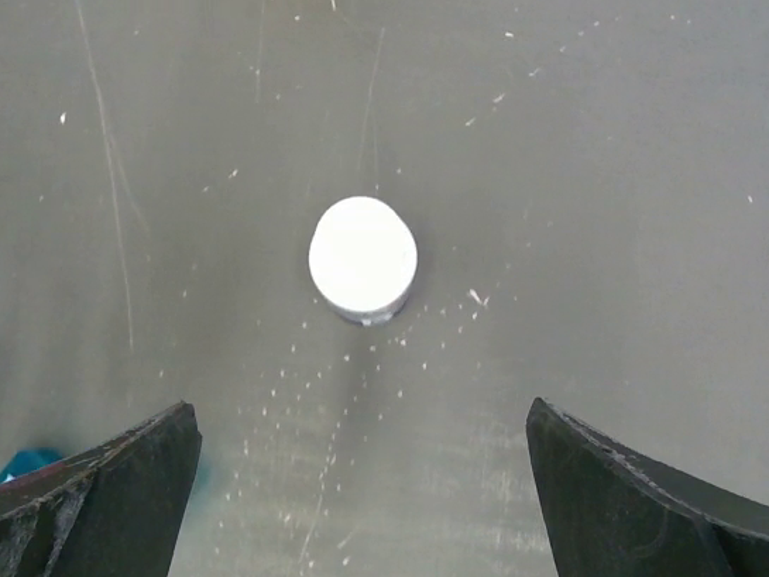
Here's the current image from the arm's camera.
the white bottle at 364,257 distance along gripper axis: 4.1in
